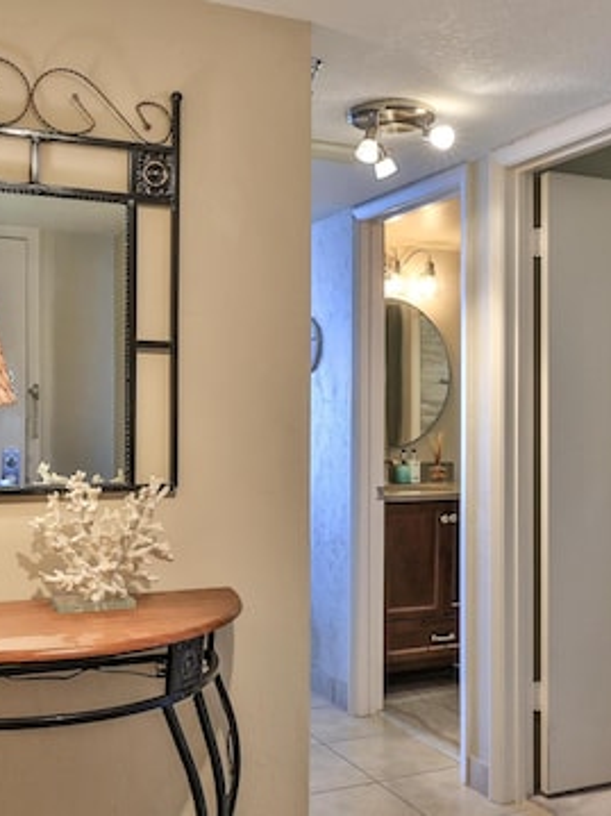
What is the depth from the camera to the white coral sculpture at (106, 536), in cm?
201.2
